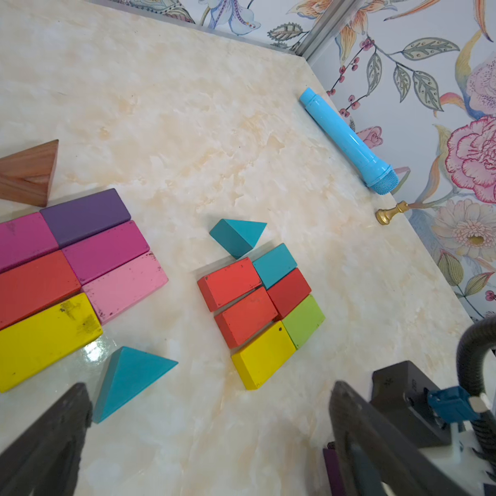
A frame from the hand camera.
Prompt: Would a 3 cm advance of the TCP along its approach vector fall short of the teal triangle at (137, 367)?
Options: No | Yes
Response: Yes

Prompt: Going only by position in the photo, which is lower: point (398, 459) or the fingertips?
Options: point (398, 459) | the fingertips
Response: point (398, 459)

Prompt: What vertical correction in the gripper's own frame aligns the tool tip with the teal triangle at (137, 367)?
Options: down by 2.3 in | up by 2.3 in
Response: down by 2.3 in

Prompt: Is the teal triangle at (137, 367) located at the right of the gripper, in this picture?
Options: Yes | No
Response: No

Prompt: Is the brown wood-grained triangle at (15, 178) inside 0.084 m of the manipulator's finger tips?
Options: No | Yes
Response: No

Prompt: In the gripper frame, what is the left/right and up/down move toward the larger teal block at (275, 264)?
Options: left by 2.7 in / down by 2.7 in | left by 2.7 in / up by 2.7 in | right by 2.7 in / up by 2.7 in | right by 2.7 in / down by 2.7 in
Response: right by 2.7 in / down by 2.7 in

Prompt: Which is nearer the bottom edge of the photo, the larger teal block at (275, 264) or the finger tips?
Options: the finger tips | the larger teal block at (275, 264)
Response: the finger tips

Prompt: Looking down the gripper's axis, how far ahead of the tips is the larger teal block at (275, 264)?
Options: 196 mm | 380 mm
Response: 196 mm

